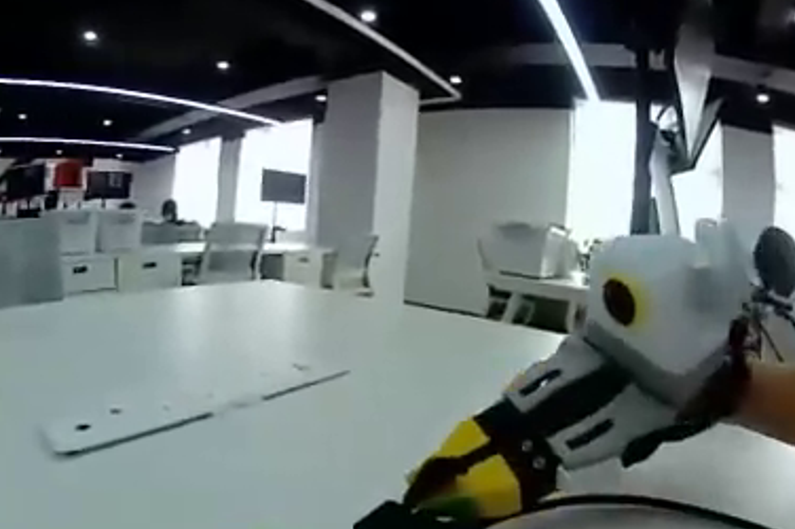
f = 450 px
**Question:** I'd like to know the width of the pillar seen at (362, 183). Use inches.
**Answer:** 41.4 inches

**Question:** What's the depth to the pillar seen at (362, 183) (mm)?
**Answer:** 4209 millimeters

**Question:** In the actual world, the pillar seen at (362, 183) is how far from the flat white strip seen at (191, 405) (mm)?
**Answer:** 4162 millimeters

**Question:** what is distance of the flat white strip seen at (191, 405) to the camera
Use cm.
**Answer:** 33.6 centimeters

